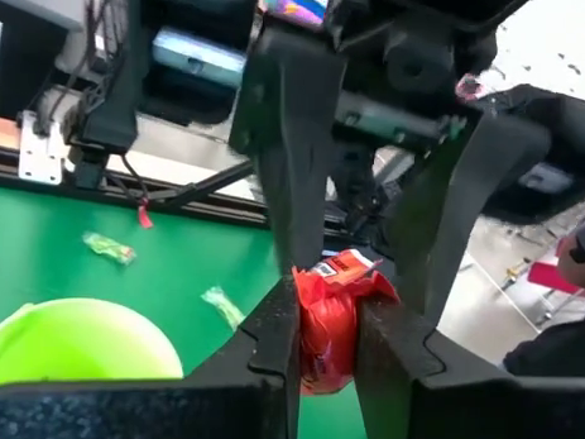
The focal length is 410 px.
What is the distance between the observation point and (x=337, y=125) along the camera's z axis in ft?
0.536

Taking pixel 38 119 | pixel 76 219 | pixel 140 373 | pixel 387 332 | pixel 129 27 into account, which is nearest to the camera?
pixel 387 332

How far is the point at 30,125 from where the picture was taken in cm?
64.3

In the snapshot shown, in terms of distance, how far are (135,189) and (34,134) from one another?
0.171 m

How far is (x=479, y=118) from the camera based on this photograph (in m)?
0.150

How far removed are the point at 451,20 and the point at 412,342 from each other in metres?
0.124

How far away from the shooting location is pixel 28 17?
714 mm

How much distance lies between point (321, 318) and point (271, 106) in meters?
0.081

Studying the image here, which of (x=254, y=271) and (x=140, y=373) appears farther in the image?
(x=254, y=271)

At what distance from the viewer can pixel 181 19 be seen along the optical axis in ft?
0.460

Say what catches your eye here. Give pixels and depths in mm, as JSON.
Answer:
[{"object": "red candy", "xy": [330, 324], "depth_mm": 86}]

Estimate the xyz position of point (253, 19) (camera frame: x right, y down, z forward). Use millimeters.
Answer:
(-13, -66, 136)

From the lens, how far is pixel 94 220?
58.9 centimetres

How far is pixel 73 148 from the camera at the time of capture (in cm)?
57.6

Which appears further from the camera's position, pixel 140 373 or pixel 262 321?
pixel 140 373

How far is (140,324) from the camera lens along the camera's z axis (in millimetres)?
355

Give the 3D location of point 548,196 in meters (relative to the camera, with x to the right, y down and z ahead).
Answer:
(0.113, -0.010, 0.181)

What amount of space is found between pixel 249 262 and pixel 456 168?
1.944 ft
